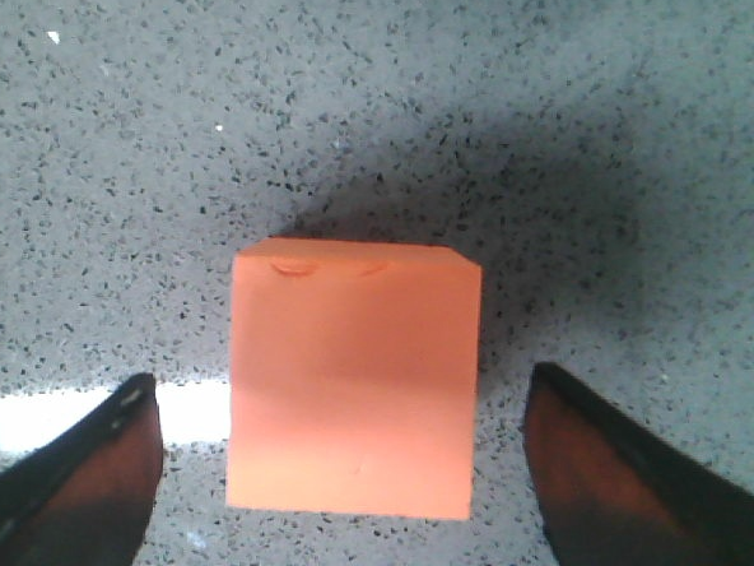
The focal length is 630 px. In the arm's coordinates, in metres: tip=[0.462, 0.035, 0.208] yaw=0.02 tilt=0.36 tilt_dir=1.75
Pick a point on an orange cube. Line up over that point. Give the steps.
Orange cube: at (353, 339)
Where the gripper would land: (365, 376)
Error right in the image ≈ -0.003 m
Error up in the image ≈ 0.009 m
Image right, in the arm's axes = (cos(yaw), sin(yaw)) = (cos(0.02), sin(0.02)) = (1.000, 0.020)
Image up, in the arm's axes = (-sin(yaw), cos(yaw)) = (-0.020, 1.000)
Move = error right * image right + error up * image up = -0.003 * (1.000, 0.020) + 0.009 * (-0.020, 1.000) = (-0.003, 0.009) m
New position = tip + move = (0.462, 0.035) + (-0.003, 0.009) = (0.459, 0.044) m
Distance to move = sqrt((-0.003)^2 + 0.009^2) = 0.009 m
Lined up before moving (within 0.02 m)? 0.009 < 0.02, so yes
